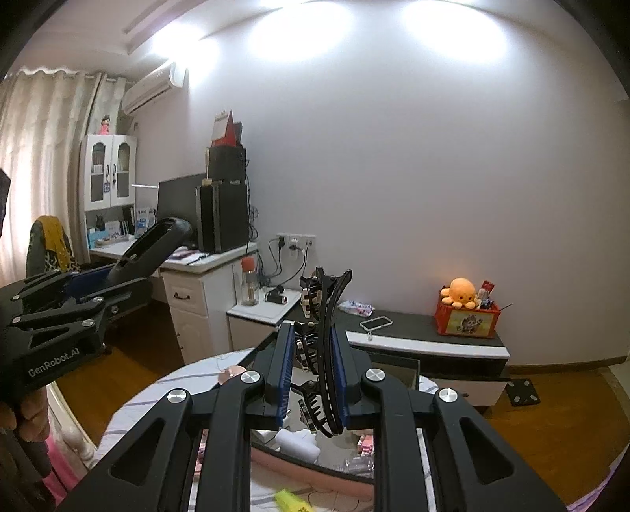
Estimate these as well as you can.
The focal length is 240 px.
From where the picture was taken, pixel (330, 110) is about 44.7 inches away.
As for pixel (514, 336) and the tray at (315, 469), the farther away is pixel (514, 336).
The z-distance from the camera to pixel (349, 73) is 40.6 inches.
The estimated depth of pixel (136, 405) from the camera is 10.9 inches.
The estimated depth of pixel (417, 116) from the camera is 39.5 inches.
